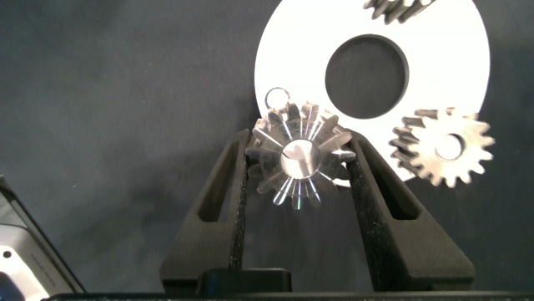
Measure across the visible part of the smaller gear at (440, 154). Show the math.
Real size ≈ 4.0 cm
Endpoints: (437, 185), (446, 109)
Size in pixels = √((446 − 437)² + (185 − 109)²) = 77 px
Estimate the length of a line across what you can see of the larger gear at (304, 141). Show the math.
Real size ≈ 3.7 cm
Endpoints: (285, 199), (316, 105)
Size in pixels = √((316 − 285)² + (199 − 105)²) = 99 px
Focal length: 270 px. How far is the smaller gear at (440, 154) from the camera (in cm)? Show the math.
Distance from the camera = focal length × real size ÷ size in pixels = 270 × 4.0 ÷ 77 = 14.0 cm
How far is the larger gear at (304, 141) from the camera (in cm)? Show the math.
Distance from the camera = focal length × real size ÷ size in pixels = 270 × 3.7 ÷ 99 = 10.1 cm
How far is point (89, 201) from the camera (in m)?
0.208
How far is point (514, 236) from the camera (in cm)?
17.7
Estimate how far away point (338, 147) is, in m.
0.101
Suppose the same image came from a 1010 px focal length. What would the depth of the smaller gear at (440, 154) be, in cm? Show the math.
Distance from the camera = focal length × real size ÷ size in pixels = 1010 × 4.0 ÷ 77 = 52.5 cm
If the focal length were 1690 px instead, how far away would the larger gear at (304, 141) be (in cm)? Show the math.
Distance from the camera = focal length × real size ÷ size in pixels = 1690 × 3.7 ÷ 99 = 63.2 cm
